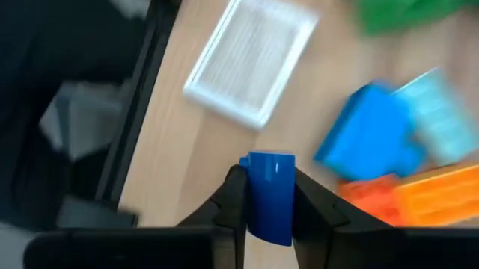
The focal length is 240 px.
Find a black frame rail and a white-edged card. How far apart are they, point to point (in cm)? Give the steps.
Black frame rail: at (128, 128), depth ≈ 18.9 cm
White-edged card: at (251, 57), depth ≈ 17.2 cm
Gap in the image plane ≈ 10.8 cm
Depth gap = 18.9 - 17.2 = 1.7 cm
Distance = √(gap in the image plane² + depth gap²) = √(10.8² + 1.7²) = 10.9 cm
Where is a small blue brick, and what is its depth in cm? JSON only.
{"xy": [270, 196], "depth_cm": 8.2}
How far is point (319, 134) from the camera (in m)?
0.18
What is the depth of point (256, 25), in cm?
17.4
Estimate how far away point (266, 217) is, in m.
0.08
